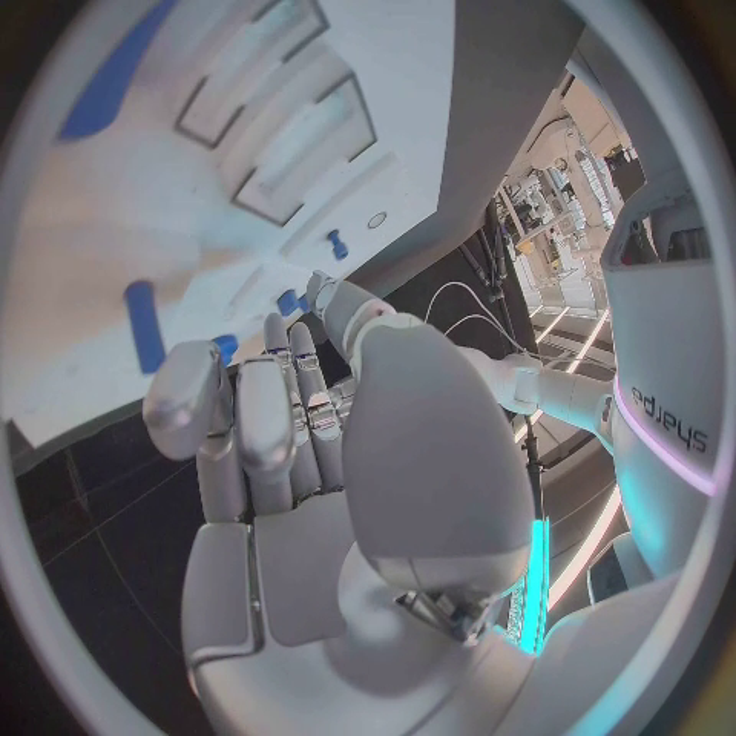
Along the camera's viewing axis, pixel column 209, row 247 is 10.1cm out.
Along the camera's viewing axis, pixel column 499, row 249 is 55.3cm out.
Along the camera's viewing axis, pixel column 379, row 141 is 10.2cm out.
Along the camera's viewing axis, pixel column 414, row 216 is 23.9cm out.
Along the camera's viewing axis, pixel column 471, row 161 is 17.0cm out.
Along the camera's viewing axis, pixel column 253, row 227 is 11.4cm out.
